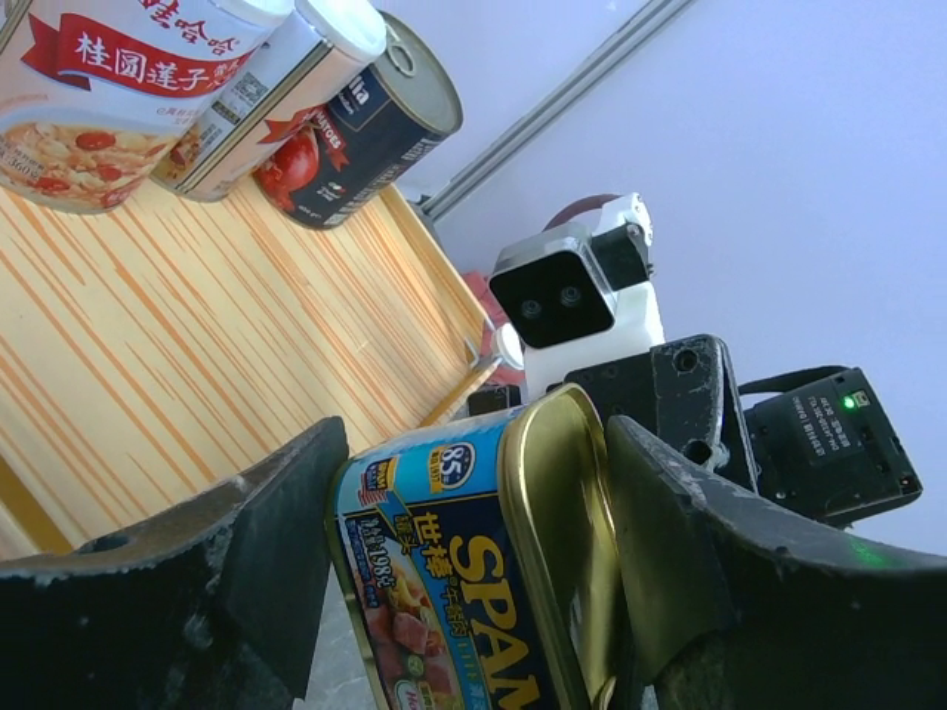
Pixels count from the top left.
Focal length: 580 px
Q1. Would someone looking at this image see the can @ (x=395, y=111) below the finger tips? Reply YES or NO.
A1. NO

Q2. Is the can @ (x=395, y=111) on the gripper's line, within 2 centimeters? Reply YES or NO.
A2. NO

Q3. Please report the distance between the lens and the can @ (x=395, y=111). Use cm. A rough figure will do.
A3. Around 29 centimeters

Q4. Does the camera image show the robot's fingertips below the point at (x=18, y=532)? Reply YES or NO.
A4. NO

